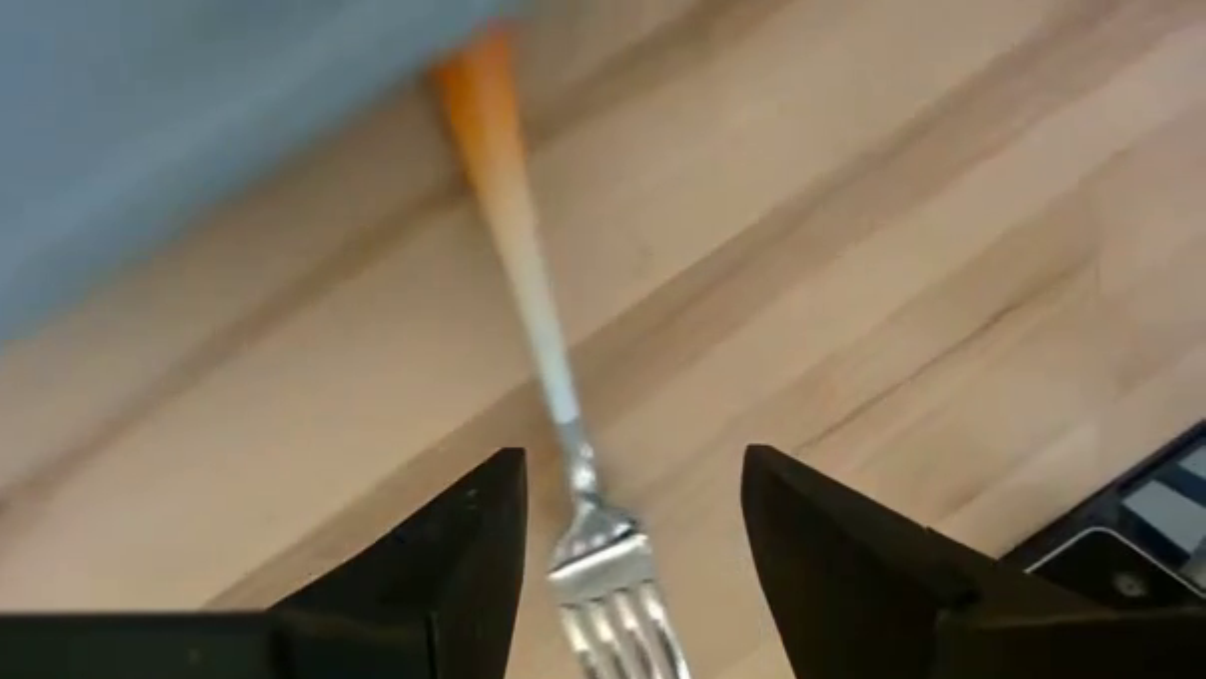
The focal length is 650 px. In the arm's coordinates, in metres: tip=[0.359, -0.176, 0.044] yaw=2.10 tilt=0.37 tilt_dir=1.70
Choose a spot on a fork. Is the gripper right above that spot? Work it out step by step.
Fork: pixel (552, 380)
Spot straight below the gripper: (557, 373)
Offset right in the image ~ -0.001 m
Offset up in the image ~ -0.002 m
Image right, in the arm's axes = (cos(yaw), sin(yaw)) = (cos(2.10), sin(2.10)) = (-0.505, 0.863)
Image up, in the arm's axes = (-sin(yaw), cos(yaw)) = (-0.863, -0.505)
Move = offset right * image right + offset up * image up = -0.001 * (-0.505, 0.863) + (-0.002) * (-0.863, -0.505) = (0.002, 0.000) m
New position = tip + move = (0.359, -0.176) + (0.002, 0.000) = (0.361, -0.176) m
Distance to move = sqrt(0.002**2 + 0.000**2) = 0.002 m
Lined up (within 0.02 m)? 0.002 < 0.02, so yes
